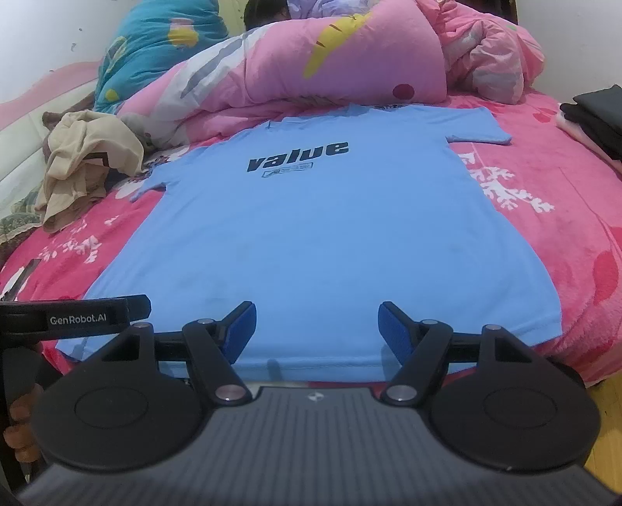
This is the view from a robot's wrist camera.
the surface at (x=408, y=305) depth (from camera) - 185 mm
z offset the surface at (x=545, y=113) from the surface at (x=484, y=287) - 252 mm
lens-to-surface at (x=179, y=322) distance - 215 mm
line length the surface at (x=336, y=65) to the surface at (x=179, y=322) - 521 mm
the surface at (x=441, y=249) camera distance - 216 mm
